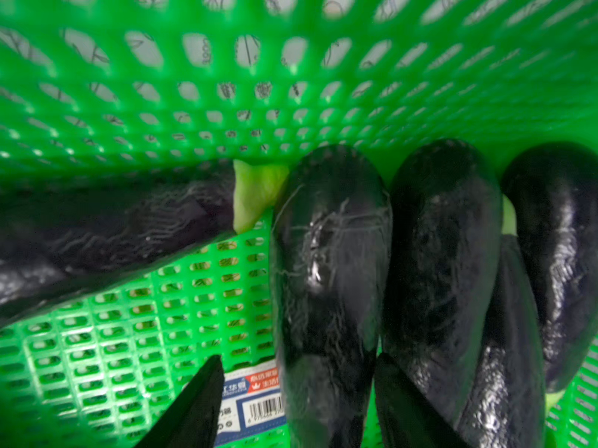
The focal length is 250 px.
the green basket at (89, 349) depth from viewpoint	10.0 centimetres
point (298, 37) camera depth	5.1 centimetres
foreground pick, point (415, 401) vs point (16, 418)	point (415, 401)
closer one (point (354, 53), point (160, 258))	point (354, 53)
viewer distance to point (314, 116)	7.2 centimetres
dist point (354, 53) to the green basket at (89, 349)	13.4 centimetres
